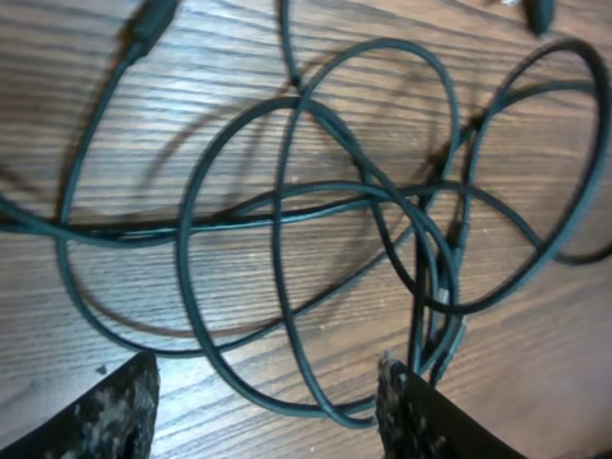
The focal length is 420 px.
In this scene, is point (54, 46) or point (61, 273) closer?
point (54, 46)

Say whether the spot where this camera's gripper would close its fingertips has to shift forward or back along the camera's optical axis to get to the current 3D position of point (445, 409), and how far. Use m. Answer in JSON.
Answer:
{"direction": "back", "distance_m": 0.026}

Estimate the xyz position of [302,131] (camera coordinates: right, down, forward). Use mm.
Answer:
(-2, -41, 175)

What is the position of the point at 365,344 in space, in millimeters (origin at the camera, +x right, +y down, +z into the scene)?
(32, 64, 233)

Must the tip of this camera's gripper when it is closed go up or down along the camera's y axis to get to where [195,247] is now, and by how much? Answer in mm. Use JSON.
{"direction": "up", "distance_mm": 26}

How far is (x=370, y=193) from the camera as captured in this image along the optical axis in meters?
0.20

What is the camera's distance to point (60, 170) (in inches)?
5.43

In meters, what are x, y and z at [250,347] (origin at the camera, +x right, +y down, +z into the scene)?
(-0.027, 0.057, 0.198)

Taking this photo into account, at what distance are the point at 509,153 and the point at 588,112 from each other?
6.2 cm

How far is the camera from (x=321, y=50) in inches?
6.59

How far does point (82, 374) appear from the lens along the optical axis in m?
0.16

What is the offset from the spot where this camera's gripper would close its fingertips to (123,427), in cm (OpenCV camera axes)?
(-2.4, 0.1, -2.4)

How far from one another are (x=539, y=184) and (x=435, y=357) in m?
0.12

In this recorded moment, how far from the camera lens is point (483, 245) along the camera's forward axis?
0.25 metres

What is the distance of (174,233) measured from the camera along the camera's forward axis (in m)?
0.16

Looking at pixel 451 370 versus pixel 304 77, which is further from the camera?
pixel 451 370

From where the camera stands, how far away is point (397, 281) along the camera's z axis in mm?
228

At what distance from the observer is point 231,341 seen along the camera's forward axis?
0.631 feet

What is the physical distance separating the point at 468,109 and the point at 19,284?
213mm

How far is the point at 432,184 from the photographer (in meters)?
0.21

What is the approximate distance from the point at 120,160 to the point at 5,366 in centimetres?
9.2

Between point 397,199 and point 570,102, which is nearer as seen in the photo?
point 397,199

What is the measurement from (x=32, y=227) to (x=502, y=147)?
0.742ft

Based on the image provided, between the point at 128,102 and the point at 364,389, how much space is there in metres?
0.20

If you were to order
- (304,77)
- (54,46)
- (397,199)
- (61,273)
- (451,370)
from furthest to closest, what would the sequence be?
(451,370) → (397,199) → (304,77) → (61,273) → (54,46)

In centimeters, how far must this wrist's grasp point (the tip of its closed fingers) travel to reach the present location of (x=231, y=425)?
13.6

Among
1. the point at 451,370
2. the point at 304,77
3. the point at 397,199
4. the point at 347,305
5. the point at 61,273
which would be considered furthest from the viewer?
the point at 451,370
